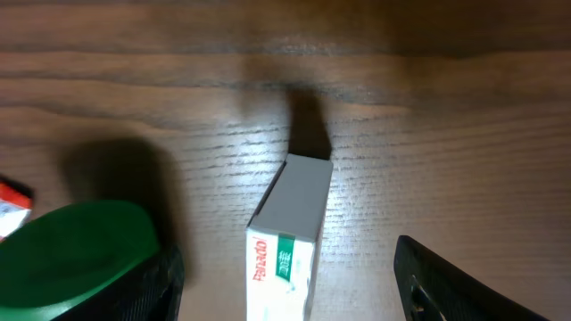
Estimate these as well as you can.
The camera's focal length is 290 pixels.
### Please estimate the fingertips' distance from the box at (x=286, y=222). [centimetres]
1.4

